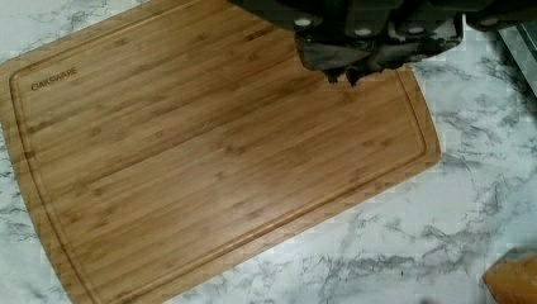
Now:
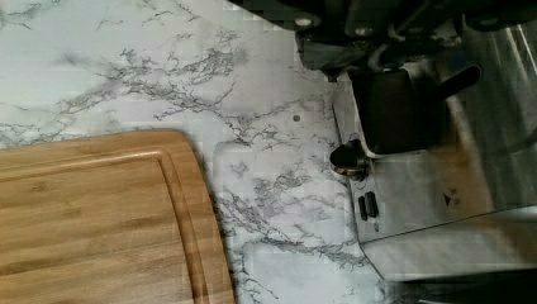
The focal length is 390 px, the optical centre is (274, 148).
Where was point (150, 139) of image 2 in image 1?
out of view
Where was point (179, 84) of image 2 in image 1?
out of view
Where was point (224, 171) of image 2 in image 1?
out of view
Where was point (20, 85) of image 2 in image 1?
out of view
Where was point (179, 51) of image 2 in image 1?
out of view
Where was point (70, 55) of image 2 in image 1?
out of view
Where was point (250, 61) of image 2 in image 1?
out of view
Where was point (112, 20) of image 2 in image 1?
out of view
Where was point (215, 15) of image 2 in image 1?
out of view
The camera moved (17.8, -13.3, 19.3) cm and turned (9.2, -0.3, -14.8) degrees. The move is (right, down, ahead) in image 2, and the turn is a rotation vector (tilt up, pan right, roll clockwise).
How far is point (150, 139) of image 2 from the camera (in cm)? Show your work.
Same point in image 1: out of view, so can't triangulate
Estimated depth ≈ 28.6 cm
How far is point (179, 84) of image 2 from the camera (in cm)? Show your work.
Same point in image 1: out of view, so can't triangulate
Estimated depth ≈ 32.3 cm
